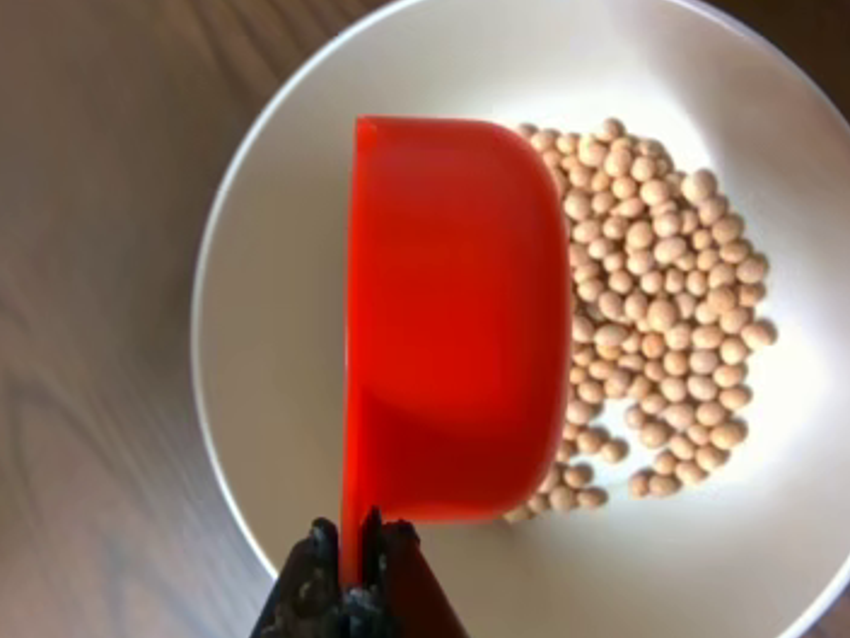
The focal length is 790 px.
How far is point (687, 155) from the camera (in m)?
0.204
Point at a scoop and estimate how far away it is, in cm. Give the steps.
Pixel: (460, 240)
Edges: (453, 520), (462, 122)
Size in the image = √((462 − 453)² + (520 − 122)²) = 398 px
Real size ≈ 5.4 cm
Depth = focal length × real size ÷ size in the image = 790 × 5.4 ÷ 398 = 10.7 cm
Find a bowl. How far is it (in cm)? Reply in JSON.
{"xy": [631, 602], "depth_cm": 19.2}
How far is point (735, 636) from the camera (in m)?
0.155
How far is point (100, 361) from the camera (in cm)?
39.8
